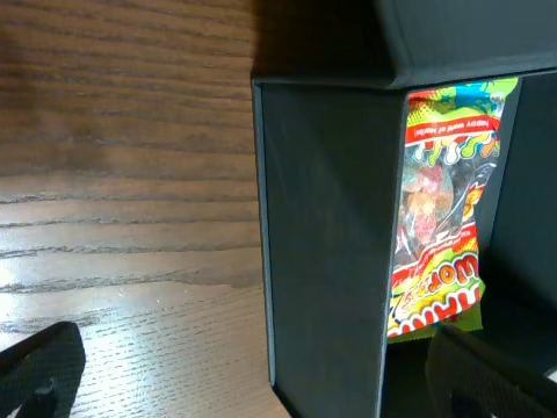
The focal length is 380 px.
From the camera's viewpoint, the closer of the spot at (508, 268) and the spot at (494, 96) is the spot at (494, 96).
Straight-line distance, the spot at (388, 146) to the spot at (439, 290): 6 inches.
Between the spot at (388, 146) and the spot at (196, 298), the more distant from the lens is the spot at (196, 298).
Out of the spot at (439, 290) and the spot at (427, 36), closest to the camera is the spot at (427, 36).
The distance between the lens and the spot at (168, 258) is 7 inches.
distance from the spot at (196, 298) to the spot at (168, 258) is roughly 1 inch
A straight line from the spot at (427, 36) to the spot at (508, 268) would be 9 inches long.
